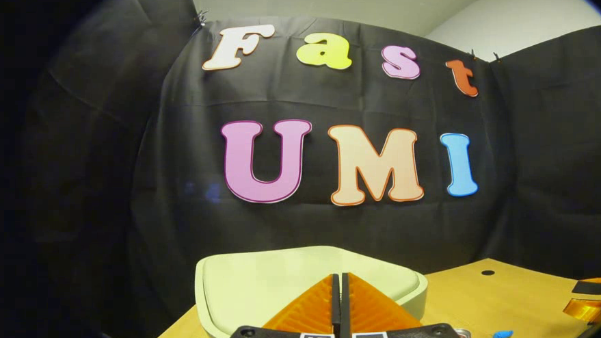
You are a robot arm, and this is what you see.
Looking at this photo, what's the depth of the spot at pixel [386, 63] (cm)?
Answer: About 81.0 centimeters from the camera.
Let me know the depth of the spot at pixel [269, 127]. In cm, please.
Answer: About 71.9 centimeters from the camera.
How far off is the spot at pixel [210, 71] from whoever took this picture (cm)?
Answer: It's about 77.3 centimeters away.
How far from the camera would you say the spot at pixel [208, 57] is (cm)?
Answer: The depth is 79.3 centimeters.
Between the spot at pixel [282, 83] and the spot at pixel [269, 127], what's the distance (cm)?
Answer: About 20.3 centimeters, straight-line.
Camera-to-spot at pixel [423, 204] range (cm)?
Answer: Maybe 69.2 centimeters.
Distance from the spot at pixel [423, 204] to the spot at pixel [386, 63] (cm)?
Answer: Around 70.2 centimeters.
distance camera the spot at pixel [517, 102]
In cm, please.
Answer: I'd say 67.4 centimeters.
